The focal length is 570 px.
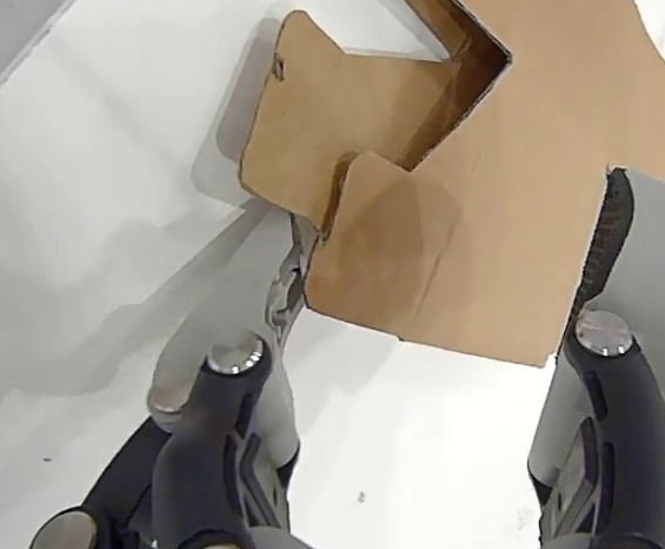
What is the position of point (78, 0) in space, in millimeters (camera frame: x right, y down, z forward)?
(-42, -45, 97)

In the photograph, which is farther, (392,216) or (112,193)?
(392,216)

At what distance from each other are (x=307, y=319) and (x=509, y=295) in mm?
85

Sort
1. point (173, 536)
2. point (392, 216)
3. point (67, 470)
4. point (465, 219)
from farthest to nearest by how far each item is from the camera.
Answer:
1. point (465, 219)
2. point (392, 216)
3. point (67, 470)
4. point (173, 536)

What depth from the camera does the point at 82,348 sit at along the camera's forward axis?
11.7cm

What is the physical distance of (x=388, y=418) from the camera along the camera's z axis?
18.9 cm

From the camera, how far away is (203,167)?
0.120 m

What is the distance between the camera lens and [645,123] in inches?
9.68

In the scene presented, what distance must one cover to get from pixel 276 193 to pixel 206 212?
1.5 centimetres

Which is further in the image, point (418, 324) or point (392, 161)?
point (418, 324)

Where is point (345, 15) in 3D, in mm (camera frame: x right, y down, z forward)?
(1, -60, 129)

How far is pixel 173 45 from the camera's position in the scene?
108 millimetres

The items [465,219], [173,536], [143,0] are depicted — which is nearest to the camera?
[173,536]

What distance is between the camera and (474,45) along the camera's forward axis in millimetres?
159

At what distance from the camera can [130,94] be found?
10.6 cm

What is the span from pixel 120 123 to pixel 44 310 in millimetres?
35

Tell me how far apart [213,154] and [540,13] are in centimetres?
11.8

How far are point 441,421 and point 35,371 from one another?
138mm

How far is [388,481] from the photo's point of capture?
199 millimetres

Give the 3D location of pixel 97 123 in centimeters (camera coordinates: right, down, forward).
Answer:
(-4.1, -2.6, 10.5)

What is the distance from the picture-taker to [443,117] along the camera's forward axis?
0.159 metres

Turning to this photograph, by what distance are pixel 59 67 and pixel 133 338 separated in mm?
52
